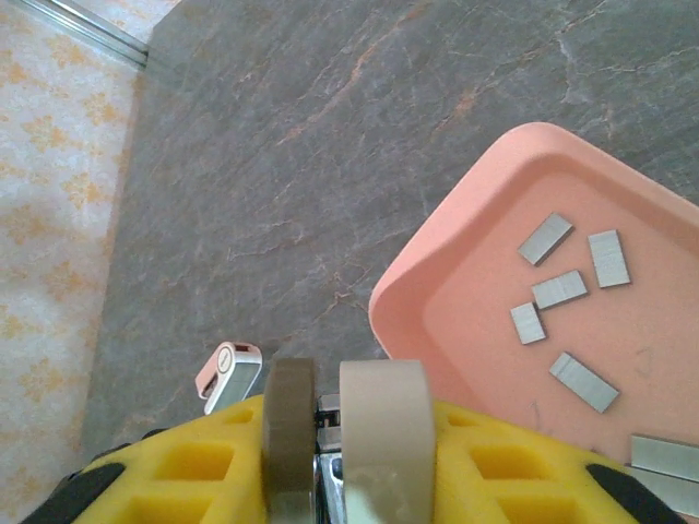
Need depth of the tray at (437, 262) from the camera. Use metres. Answer in JSON.
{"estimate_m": 0.237}
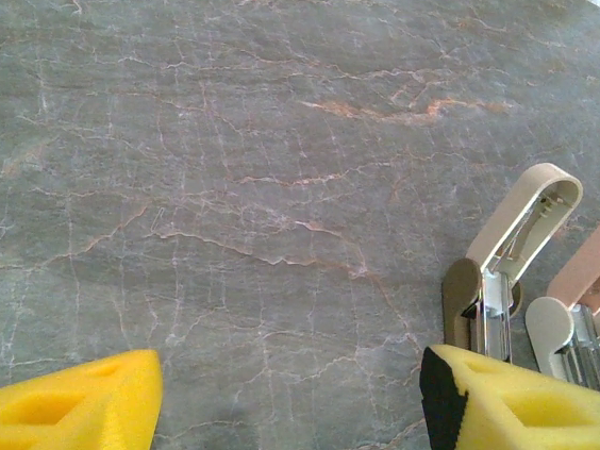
Need depth of the beige stapler at (519, 225) from the camera. Use metres. Answer in JSON.
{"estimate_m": 0.197}
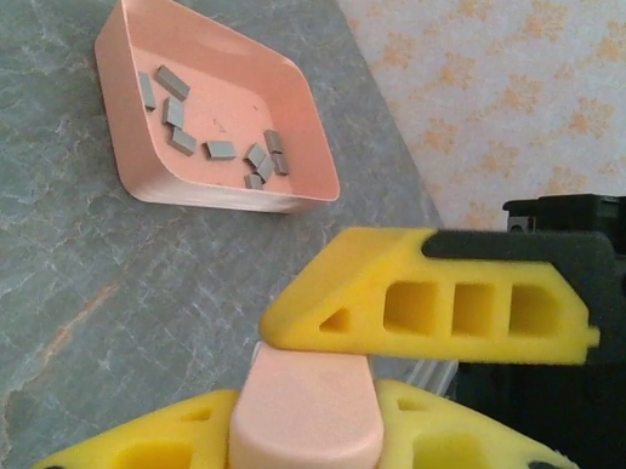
Need depth of the salmon-pink tray at (126, 86) from the camera. Use metres. Answer in JSON.
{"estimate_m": 0.261}
